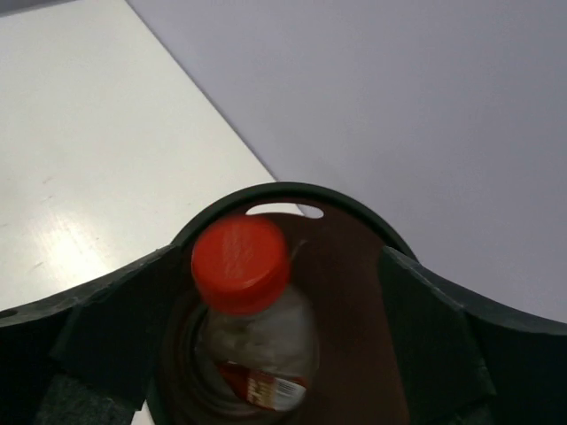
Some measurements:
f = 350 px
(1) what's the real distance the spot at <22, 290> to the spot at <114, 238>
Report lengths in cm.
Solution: 10.7 centimeters.
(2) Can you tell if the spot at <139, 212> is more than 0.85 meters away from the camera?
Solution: No.
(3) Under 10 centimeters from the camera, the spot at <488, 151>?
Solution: No.
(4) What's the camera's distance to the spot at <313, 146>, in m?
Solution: 0.433 meters.
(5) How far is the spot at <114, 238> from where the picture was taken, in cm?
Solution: 43.1 centimeters.
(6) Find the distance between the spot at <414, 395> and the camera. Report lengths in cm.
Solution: 10.7 centimeters.
